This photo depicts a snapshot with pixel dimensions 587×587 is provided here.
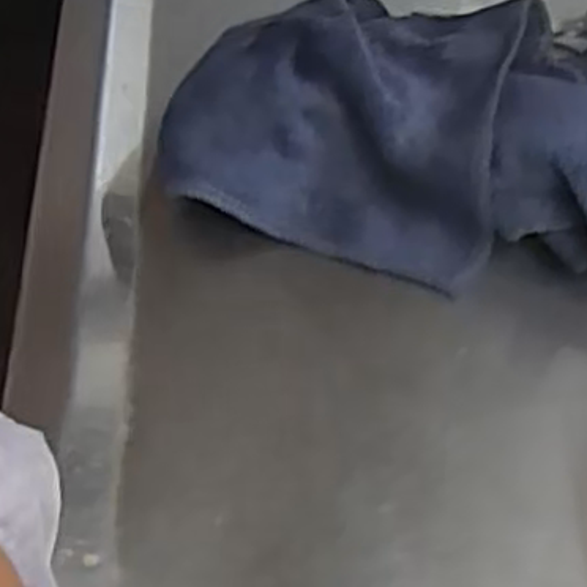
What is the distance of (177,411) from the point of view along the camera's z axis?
0.397 meters

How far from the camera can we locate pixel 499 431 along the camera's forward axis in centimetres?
38.7

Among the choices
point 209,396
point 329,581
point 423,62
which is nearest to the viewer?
point 329,581

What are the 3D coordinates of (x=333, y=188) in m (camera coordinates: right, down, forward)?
(0.016, -0.043, 0.442)

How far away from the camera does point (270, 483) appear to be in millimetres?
378

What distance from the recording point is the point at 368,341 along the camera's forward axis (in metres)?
0.411

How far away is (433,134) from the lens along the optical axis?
414 mm

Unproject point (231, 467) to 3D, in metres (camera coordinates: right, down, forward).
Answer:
(-0.022, 0.059, 0.382)

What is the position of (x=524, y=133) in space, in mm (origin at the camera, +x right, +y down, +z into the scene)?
(84, -58, 392)

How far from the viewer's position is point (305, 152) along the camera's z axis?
1.435ft

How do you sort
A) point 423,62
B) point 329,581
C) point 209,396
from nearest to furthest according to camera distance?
point 329,581 → point 209,396 → point 423,62

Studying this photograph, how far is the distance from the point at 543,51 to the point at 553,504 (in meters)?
0.175

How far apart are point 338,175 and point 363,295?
5.2 centimetres

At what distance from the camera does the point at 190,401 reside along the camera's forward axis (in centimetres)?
39.9

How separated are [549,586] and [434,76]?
197 millimetres

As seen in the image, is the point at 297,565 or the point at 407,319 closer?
the point at 297,565

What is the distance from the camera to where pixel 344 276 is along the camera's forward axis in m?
0.428

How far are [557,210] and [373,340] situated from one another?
83 millimetres

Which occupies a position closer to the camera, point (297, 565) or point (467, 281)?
point (297, 565)

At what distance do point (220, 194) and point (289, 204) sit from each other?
31 millimetres

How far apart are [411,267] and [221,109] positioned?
98 mm

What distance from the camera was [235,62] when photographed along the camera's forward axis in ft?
1.436
